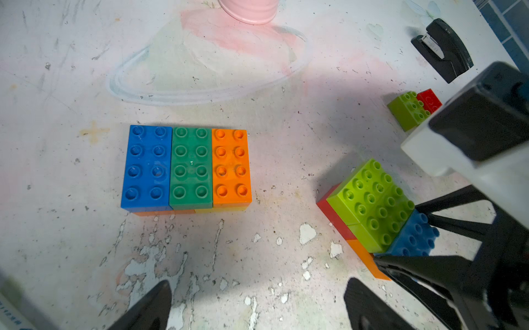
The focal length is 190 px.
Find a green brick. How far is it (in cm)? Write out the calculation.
Location: (191, 179)
Edges: (171, 168), (211, 168)
Span in pixels = 211 - 171 = 40 px
Real span ≈ 3.0 cm
Depth = focal length · real span / span in pixels = 190 · 3.0 / 40 = 14.2 cm
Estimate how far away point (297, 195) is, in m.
0.205
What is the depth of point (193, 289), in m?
0.159
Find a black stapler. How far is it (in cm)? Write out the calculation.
Location: (441, 47)
Edges: (426, 30), (464, 72)
Span in pixels = √((464 - 426)² + (72 - 30)²) = 57 px
Real span ≈ 9.4 cm
Depth = focal length · real span / span in pixels = 190 · 9.4 / 57 = 31.3 cm
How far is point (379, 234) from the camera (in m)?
0.164
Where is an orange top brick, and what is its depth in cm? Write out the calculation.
Location: (232, 187)
Edges: (212, 168), (249, 167)
Span in pixels = √((249 - 212)² + (168 - 167)²) = 37 px
Real span ≈ 3.1 cm
Depth = focal length · real span / span in pixels = 190 · 3.1 / 37 = 15.9 cm
